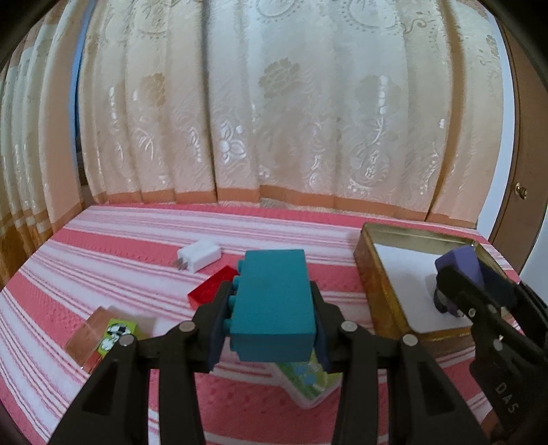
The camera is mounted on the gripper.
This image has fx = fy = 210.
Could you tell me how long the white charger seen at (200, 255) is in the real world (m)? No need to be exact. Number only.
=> 0.05
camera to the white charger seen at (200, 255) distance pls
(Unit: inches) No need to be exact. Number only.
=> 10
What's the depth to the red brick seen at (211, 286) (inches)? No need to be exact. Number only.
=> 8
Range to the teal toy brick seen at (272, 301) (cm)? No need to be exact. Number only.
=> 10
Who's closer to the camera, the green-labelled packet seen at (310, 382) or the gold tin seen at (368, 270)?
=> green-labelled packet
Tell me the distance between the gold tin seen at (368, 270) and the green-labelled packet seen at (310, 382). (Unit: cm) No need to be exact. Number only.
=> 16
